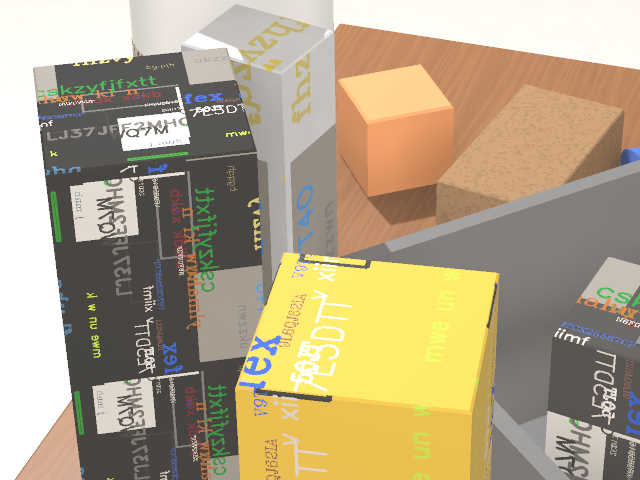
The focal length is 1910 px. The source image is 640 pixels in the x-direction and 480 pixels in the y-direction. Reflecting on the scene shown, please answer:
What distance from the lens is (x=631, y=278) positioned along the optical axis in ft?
2.655

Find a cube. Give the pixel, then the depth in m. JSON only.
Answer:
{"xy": [395, 129], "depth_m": 0.978}

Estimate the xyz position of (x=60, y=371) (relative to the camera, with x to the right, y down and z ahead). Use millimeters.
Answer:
(-259, 131, 1904)

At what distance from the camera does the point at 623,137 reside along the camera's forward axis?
104.2 cm

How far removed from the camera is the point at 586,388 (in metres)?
0.785

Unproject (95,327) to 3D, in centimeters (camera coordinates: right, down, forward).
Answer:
(-8.2, 3.2, 69.6)

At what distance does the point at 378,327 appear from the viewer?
0.578m

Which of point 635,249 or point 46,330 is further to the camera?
point 46,330

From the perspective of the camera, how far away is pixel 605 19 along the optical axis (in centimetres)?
248.0

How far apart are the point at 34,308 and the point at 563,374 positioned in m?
1.268

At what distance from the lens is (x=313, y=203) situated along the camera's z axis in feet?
2.539

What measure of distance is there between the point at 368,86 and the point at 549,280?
0.561 feet

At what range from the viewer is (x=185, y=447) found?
28.99 inches

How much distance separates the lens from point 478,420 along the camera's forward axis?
22.50 inches

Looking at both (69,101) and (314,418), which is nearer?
(314,418)

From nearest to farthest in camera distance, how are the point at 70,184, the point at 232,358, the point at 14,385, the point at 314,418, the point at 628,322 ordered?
the point at 314,418
the point at 70,184
the point at 232,358
the point at 628,322
the point at 14,385

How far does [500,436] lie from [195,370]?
12.0 centimetres

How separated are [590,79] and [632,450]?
353 mm
